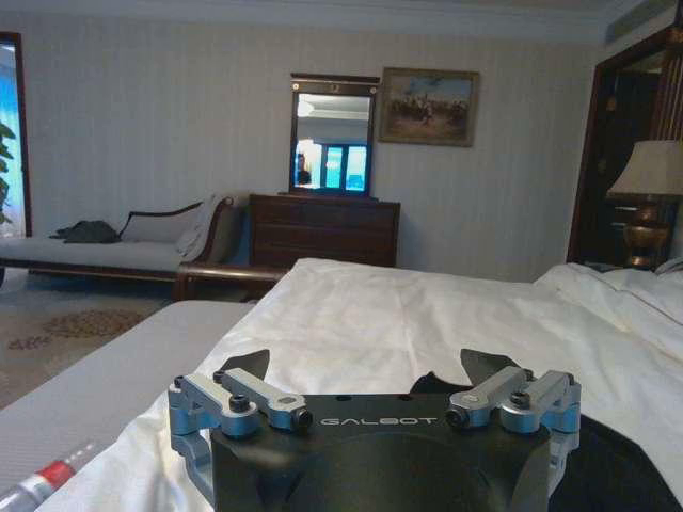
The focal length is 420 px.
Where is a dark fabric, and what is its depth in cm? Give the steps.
Pixel: (86, 232)
Opposite edges: (57, 232), (115, 232)
Apparent size = 115 − 57 = 58 px
Actual size ≈ 49.2 cm
Distance from the camera = focal length × actual size / apparent size = 420 × 49.2 / 58 = 356.3 cm
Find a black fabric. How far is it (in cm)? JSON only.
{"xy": [610, 475], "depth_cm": 44.7}
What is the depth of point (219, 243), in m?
3.16
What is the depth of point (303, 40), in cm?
346.8
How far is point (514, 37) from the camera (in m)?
3.42
